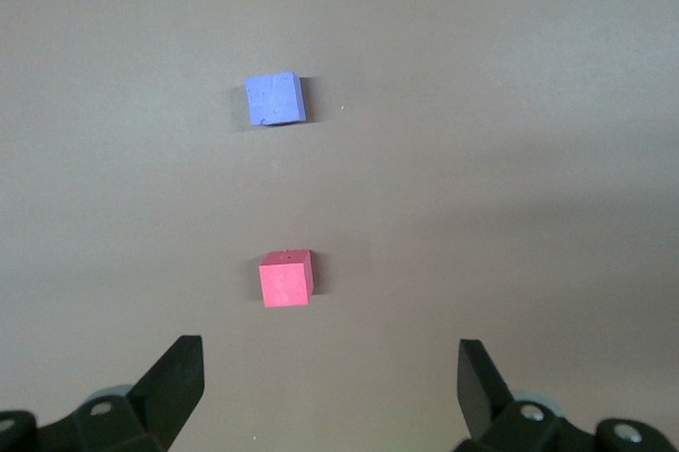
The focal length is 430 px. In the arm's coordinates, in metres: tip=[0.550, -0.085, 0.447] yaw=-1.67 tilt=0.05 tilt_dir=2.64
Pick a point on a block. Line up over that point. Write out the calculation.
Block: at (286, 272)
Where the gripper would land: (357, 201)
Gap right in the image ≈ -0.095 m
Gap up in the image ≈ -0.087 m
Image right, in the arm's axes = (cos(yaw), sin(yaw)) = (cos(-1.67), sin(-1.67)) = (-0.099, -0.995)
Image up, in the arm's axes = (-sin(yaw), cos(yaw)) = (0.995, -0.099)
Move = gap right × image right + gap up × image up = -0.095 × (-0.099, -0.995) + (-0.087) × (0.995, -0.099) = (-0.077, 0.103) m
Target = tip + move = (0.550, -0.085) + (-0.077, 0.103) = (0.473, 0.018) m
Length of the move = √((-0.077)² + 0.103²) = 0.129 m
Lined up to begin with (within 0.02 m)? 0.129 ≥ 0.02, so no
